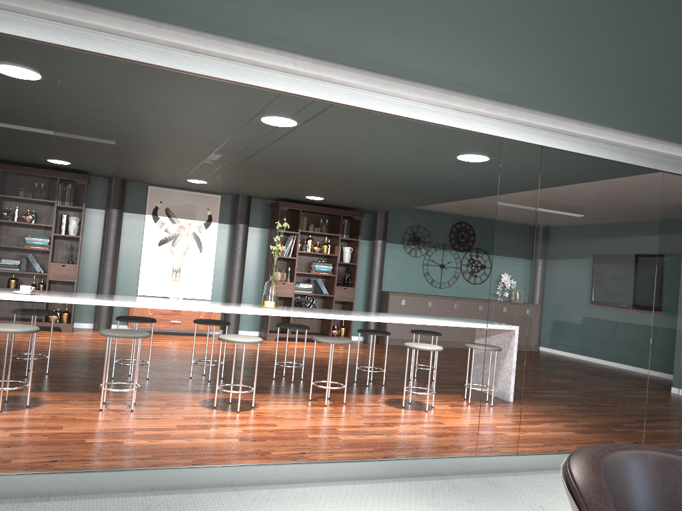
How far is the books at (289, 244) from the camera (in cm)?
862.9
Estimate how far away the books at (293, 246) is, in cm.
864.1
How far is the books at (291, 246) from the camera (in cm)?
863.7
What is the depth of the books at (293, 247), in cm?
864.2
